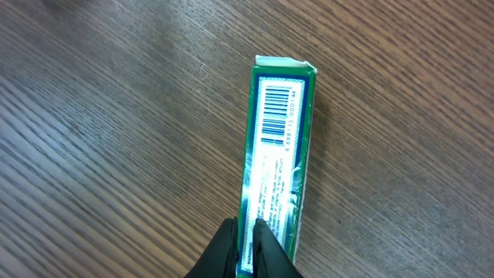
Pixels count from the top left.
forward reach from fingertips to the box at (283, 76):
19 mm
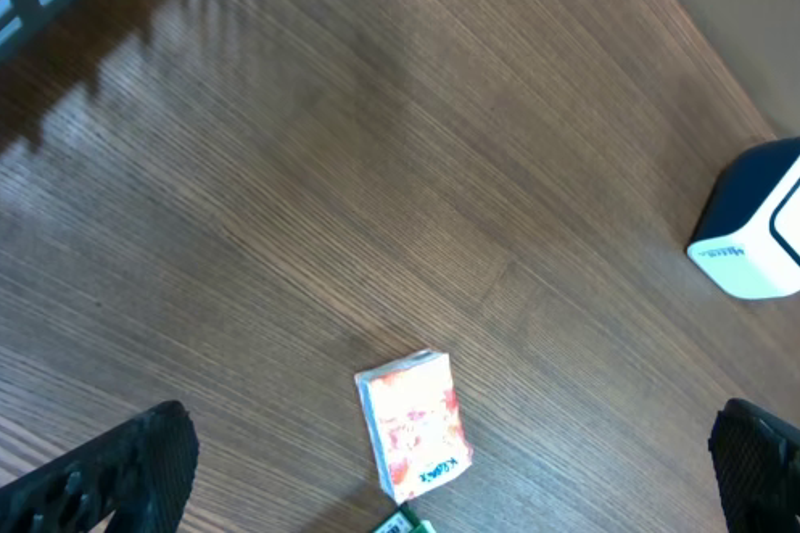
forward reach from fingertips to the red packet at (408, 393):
155 mm
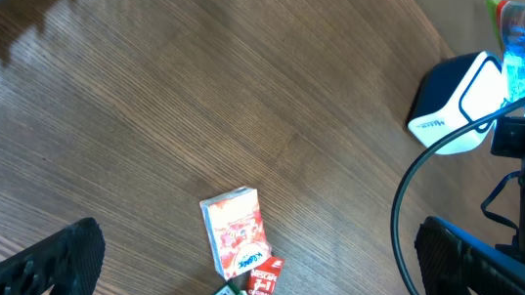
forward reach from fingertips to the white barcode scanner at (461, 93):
296 mm
